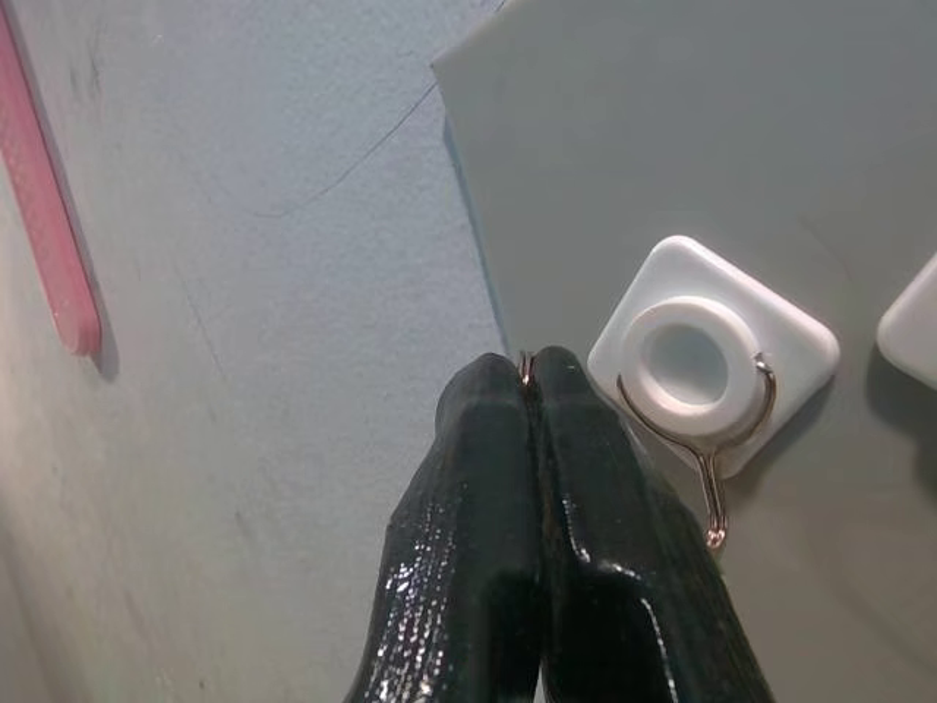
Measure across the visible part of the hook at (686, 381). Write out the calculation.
Actual size ≈ 3.9 cm
Endpoints: (604, 327), (770, 438)
Apparent size = √((770 − 604)² + (438 − 327)²) = 200 px
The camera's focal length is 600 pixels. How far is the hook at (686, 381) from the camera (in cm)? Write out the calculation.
Depth = focal length × actual size ÷ apparent size = 600 × 3.9 ÷ 200 = 11.7 cm
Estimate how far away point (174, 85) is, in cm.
25.8
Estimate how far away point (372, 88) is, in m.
0.174
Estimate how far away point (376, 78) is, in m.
0.172
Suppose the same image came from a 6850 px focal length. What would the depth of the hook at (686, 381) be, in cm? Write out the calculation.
Depth = focal length × actual size ÷ apparent size = 6850 × 3.9 ÷ 200 = 133.6 cm
